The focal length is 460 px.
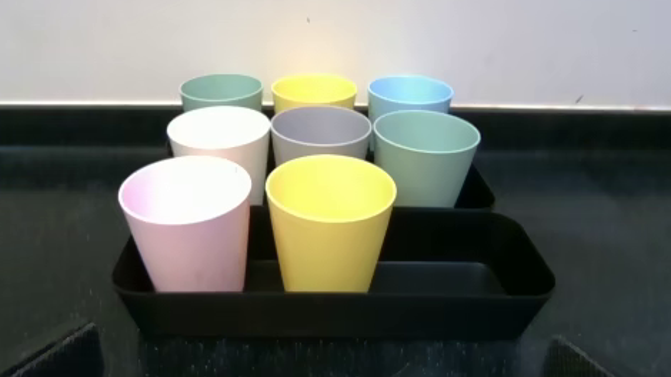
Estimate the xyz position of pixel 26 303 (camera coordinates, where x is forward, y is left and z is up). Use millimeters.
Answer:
(289, 208, -77)

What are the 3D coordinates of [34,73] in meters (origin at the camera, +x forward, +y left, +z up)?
(0.446, 0.303, 0.116)

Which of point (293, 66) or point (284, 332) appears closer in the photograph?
point (284, 332)

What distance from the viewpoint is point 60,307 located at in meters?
0.29

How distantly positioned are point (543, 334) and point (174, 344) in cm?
22.9

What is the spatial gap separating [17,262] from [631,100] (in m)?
0.59

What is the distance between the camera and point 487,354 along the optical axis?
0.916 ft

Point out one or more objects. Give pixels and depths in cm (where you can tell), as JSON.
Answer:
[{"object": "pink cup", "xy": [189, 223], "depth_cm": 23.1}, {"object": "yellow cup", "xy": [330, 220]}]

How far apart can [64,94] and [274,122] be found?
0.877ft

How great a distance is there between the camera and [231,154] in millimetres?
306

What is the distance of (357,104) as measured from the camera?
48.7 cm

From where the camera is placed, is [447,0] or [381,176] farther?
[447,0]

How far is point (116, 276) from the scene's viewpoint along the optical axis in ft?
0.84

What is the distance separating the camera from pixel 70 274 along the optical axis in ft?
1.03

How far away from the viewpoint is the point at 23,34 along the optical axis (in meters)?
0.43

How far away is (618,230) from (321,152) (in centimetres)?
27.0

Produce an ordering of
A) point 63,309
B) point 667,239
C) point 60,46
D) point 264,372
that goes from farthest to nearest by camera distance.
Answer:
point 60,46 → point 667,239 → point 63,309 → point 264,372

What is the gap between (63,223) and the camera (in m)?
0.37
